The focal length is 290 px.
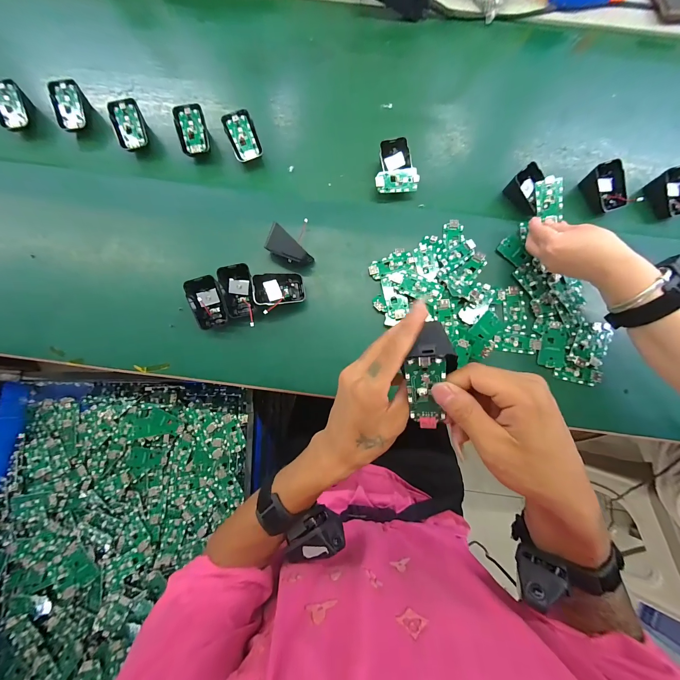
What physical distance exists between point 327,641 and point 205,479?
359mm

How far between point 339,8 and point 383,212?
419 millimetres

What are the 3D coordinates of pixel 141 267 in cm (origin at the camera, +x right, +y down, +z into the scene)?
(-28.9, -10.6, 42.6)

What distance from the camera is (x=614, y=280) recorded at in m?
0.337

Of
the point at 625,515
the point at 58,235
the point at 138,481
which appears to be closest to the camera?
the point at 58,235

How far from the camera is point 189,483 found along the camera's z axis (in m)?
0.505

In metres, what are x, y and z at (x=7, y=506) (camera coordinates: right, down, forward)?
(-0.537, 0.268, 0.473)

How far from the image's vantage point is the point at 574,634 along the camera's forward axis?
0.263 m

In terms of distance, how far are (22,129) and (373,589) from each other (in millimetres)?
809

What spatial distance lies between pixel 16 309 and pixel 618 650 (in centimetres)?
75.8

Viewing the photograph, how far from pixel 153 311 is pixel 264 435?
0.923 ft

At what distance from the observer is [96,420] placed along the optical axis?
1.684 ft

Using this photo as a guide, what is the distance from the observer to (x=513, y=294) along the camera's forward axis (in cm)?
42.7

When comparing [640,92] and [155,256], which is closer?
[155,256]

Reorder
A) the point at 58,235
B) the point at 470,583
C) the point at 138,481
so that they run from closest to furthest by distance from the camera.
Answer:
the point at 470,583, the point at 58,235, the point at 138,481

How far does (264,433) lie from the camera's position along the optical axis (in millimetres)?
548

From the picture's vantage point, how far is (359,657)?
19.3 centimetres

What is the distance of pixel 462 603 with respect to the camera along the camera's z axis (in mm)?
255

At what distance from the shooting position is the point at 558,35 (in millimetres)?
567

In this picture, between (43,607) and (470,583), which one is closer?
(470,583)

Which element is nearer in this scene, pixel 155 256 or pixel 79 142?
pixel 155 256

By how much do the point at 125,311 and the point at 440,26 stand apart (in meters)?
0.728

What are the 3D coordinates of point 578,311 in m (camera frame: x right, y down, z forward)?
(0.334, -0.040, 0.411)
